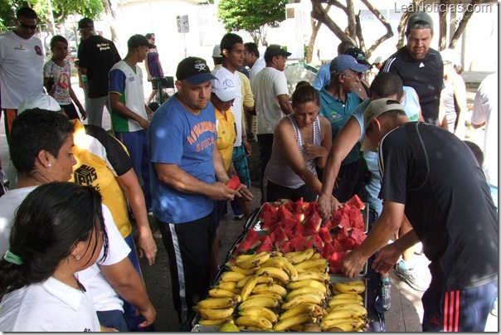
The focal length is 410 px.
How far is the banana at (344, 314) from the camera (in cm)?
211.1
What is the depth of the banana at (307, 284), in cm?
227.0
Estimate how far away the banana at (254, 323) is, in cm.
202.3
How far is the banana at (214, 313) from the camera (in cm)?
213.9
